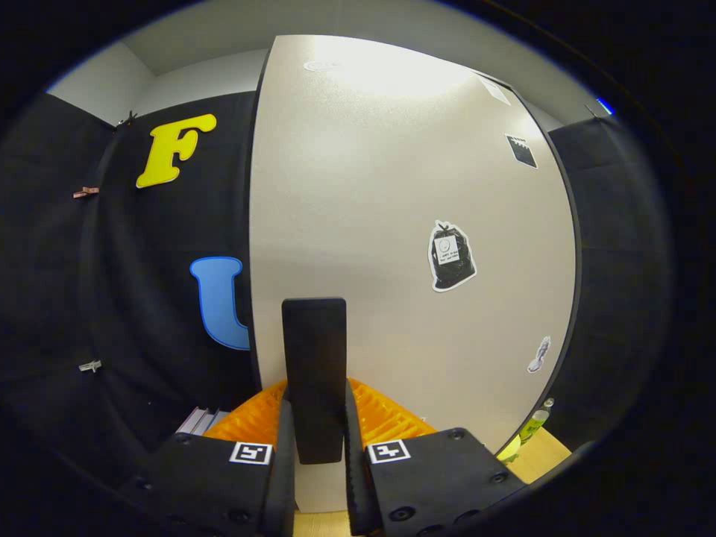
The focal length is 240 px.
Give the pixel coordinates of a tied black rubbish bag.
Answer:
(451, 256)

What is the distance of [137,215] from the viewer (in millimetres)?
524

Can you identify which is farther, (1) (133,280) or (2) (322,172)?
(1) (133,280)

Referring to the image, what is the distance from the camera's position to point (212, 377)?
56.0 cm

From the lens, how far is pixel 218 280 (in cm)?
57.9

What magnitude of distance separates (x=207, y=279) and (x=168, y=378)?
413 mm

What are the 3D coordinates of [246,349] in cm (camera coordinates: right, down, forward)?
(-30.3, 25.8, 59.1)

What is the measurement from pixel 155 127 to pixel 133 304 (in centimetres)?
76.6

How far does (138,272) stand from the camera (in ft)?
1.71

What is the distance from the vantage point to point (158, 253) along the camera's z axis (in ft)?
1.79

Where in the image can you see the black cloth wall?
(61, 298)

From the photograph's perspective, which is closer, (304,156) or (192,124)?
(304,156)

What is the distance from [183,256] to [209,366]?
380 mm

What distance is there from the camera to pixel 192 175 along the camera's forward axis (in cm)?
57.0

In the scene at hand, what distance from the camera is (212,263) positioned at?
0.58 m

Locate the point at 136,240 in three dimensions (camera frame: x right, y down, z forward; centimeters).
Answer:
(-67.7, -11.3, 52.4)

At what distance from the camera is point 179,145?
0.55 metres

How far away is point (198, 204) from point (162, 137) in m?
0.40
